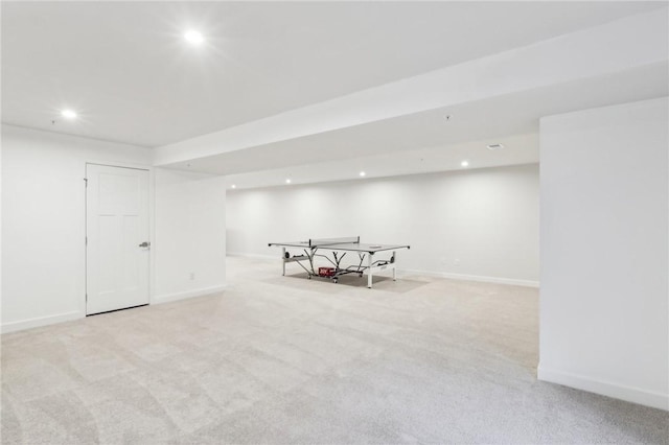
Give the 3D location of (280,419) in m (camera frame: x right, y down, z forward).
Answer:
(-0.34, 1.26, 2.16)

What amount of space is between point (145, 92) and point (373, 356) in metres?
3.14

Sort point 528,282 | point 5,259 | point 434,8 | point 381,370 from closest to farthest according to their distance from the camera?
point 434,8, point 381,370, point 5,259, point 528,282

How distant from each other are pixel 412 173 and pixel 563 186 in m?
5.41

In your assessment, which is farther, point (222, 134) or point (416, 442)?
point (222, 134)

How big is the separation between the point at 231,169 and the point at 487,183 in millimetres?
5081

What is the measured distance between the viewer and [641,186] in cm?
239

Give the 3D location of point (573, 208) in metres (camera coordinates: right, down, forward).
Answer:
(1.85, -0.11, 2.62)

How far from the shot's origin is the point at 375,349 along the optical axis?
3.35 m

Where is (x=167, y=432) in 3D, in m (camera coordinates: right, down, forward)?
(-0.99, 1.26, 2.02)

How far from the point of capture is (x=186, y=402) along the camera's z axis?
2359 mm

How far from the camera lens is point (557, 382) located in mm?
2666

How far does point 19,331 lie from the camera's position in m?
3.88

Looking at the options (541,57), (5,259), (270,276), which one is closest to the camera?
(541,57)

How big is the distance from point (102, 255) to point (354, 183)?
5.96 m

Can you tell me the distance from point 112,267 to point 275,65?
3964 millimetres

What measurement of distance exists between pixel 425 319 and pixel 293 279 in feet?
11.7

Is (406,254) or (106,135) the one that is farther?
(406,254)

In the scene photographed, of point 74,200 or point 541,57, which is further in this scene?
point 74,200

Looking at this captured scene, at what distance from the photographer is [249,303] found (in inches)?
203

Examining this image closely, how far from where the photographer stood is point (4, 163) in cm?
384

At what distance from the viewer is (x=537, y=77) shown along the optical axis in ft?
7.02

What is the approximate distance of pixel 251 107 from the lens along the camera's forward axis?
3346 millimetres
